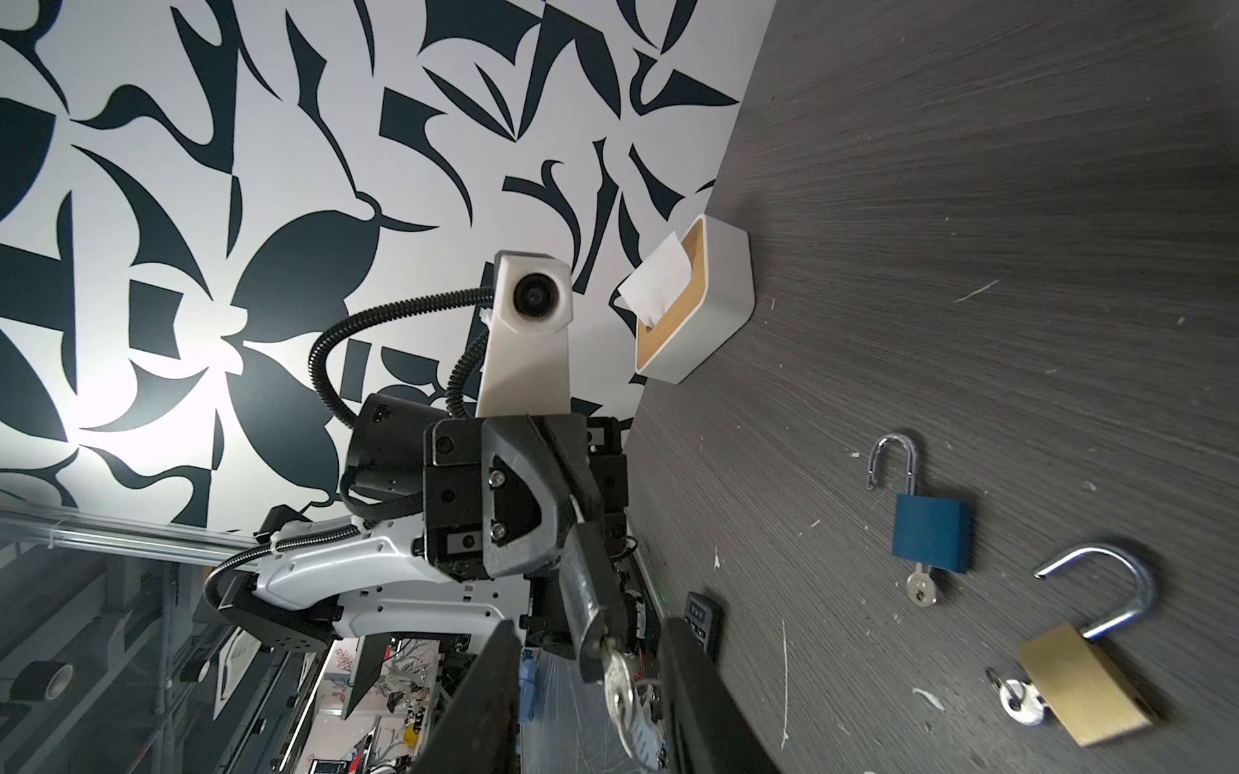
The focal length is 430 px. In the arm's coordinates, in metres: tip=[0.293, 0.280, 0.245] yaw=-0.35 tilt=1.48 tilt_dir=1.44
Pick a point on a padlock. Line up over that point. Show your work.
Padlock: at (589, 597)
Where the gripper would land: right of the picture
Error right in the picture ≈ -0.012 m
Error up in the picture ≈ 0.016 m
Picture right, in the arm's axes = (cos(yaw), sin(yaw)) = (cos(-0.35), sin(-0.35)) = (0.939, -0.343)
Picture up, in the arm's axes = (-sin(yaw), cos(yaw)) = (0.343, 0.939)
Move = error right × picture right + error up × picture up = -0.012 × (0.939, -0.343) + 0.016 × (0.343, 0.939) = (-0.006, 0.019) m
Goal = tip + move = (0.293, 0.280) + (-0.006, 0.019) = (0.287, 0.299) m
Distance to move = √((-0.006)² + 0.019²) = 0.01992 m
Lined up before moving (within 0.02 m)? 0.01992 < 0.02, so yes
